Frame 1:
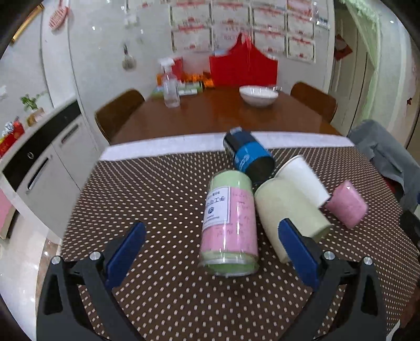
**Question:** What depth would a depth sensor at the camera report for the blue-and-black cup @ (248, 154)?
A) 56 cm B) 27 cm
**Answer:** B

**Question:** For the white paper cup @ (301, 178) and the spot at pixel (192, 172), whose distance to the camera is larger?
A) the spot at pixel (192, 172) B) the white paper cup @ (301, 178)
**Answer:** A

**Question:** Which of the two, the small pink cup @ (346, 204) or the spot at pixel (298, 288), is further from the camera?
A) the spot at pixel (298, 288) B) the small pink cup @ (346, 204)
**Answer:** B

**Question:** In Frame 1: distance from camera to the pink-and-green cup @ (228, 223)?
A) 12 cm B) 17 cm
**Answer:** B

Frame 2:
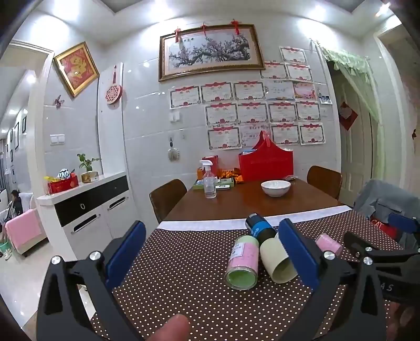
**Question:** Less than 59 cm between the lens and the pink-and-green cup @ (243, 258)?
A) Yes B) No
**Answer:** A

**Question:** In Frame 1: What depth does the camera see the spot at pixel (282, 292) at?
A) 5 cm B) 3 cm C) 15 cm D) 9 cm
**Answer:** C

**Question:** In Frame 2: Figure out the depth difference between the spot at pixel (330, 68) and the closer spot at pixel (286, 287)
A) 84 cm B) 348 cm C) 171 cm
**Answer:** A

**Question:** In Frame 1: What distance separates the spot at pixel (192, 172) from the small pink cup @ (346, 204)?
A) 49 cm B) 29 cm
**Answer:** B

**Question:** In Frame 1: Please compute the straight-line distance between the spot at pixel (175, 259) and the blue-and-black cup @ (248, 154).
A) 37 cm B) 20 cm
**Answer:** B

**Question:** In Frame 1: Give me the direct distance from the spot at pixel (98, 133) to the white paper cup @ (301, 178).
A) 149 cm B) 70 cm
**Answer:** A

